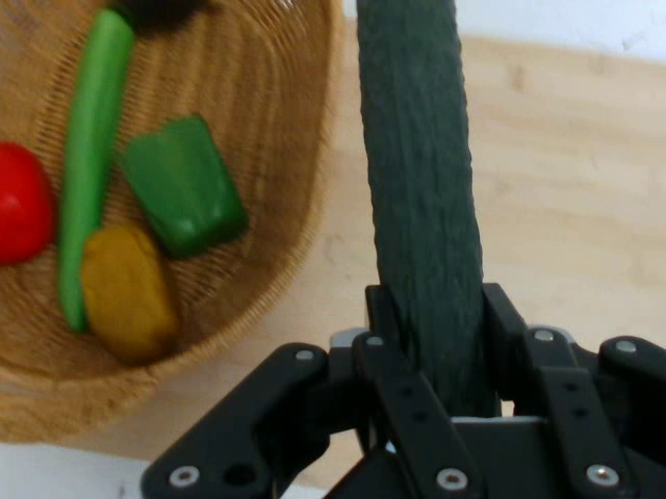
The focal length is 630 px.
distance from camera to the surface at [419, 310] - 173 millimeters
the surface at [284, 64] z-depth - 476 millimeters
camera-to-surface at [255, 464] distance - 106 millimeters
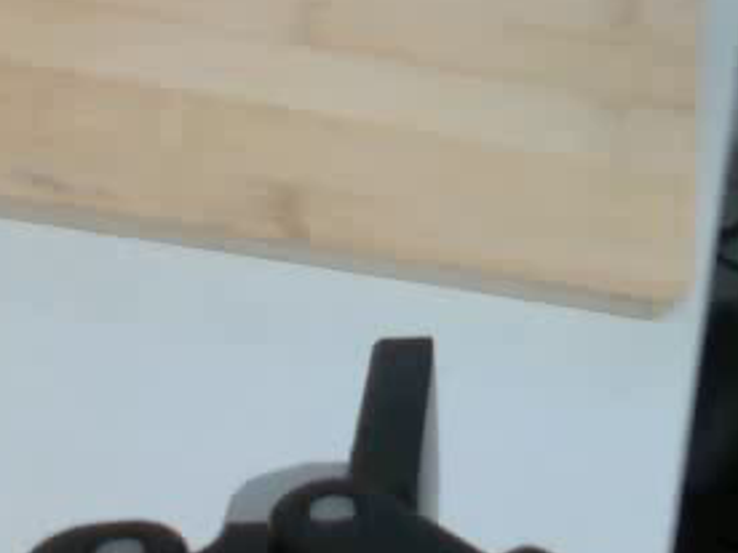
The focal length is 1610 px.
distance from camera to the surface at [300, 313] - 502 millimeters
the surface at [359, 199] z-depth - 516 millimeters
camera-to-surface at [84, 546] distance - 136 millimeters
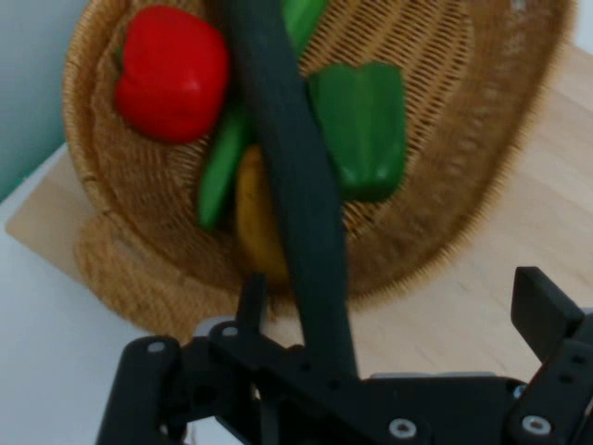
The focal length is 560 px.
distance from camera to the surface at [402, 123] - 335 millimeters
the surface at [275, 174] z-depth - 285 millimeters
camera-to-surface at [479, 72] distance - 407 millimeters
